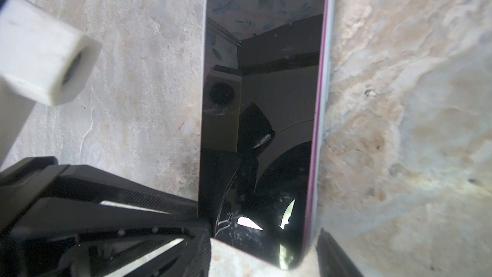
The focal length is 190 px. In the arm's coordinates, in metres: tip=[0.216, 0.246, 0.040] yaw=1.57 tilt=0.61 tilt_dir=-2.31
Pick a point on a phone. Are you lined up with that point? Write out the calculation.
Phone: at (262, 78)
Spot straight below the gripper: (275, 226)
Error right in the image ≈ -0.008 m
Error up in the image ≈ 0.077 m
Image right, in the arm's axes = (cos(yaw), sin(yaw)) = (cos(1.57), sin(1.57)) = (0.001, 1.000)
Image up, in the arm's axes = (-sin(yaw), cos(yaw)) = (-1.000, 0.001)
Move = error right × image right + error up × image up = -0.008 × (0.001, 1.000) + 0.077 × (-1.000, 0.001) = (-0.077, -0.008) m
Target = tip + move = (0.216, 0.246) + (-0.077, -0.008) = (0.139, 0.238) m
Length of the move = √((-0.077)² + (-0.008)²) = 0.077 m
Lined up (within 0.02 m)? 0.077 ≥ 0.02, so no
